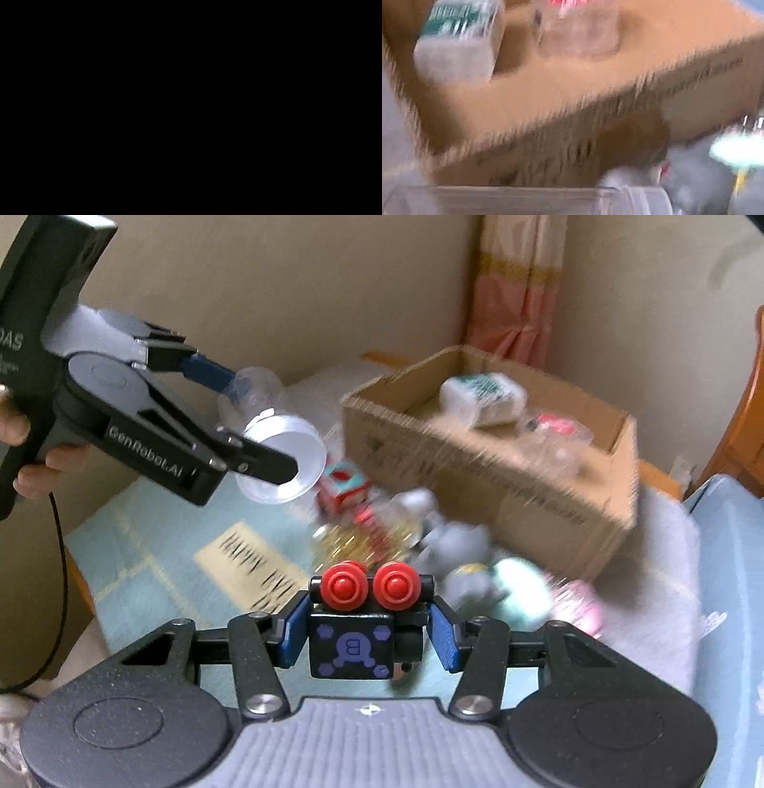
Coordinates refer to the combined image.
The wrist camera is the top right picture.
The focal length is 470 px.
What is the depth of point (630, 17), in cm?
43.0
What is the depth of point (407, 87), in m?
0.38
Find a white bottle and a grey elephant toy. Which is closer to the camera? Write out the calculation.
White bottle: pixel (460, 34), depth ≈ 35.2 cm
Grey elephant toy: pixel (718, 185), depth ≈ 24.6 cm
Comparison: 24.6 < 35.2
Answer: grey elephant toy
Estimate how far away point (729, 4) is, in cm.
32.1
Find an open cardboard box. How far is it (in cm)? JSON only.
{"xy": [592, 110], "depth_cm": 25.0}
